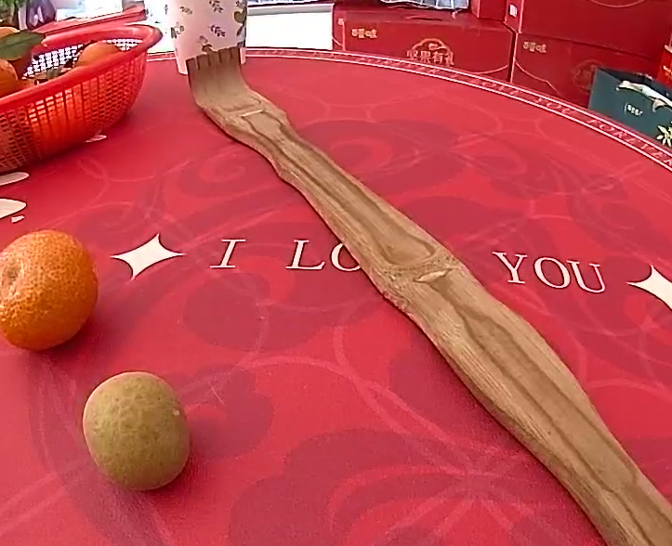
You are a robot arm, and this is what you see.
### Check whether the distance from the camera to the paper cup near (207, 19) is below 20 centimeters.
no

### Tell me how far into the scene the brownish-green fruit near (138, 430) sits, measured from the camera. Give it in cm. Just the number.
12.0

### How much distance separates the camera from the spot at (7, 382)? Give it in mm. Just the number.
158

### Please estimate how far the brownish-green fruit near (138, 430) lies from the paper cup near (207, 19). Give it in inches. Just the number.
13.6

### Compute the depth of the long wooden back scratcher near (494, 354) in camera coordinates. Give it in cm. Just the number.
15.0

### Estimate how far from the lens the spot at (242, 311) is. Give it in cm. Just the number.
17.9

